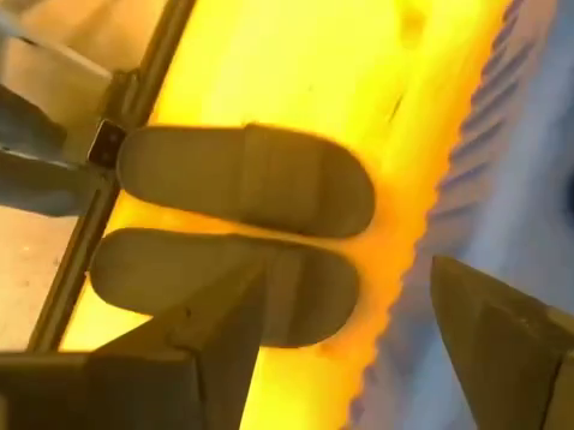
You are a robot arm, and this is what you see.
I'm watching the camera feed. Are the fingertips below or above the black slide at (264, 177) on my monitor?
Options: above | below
below
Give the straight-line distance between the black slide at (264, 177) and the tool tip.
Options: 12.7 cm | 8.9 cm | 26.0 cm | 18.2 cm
26.0 cm
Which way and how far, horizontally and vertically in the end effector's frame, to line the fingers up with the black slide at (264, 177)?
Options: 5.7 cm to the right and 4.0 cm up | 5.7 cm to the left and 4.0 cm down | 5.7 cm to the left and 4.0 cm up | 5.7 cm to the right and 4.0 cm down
5.7 cm to the left and 4.0 cm down
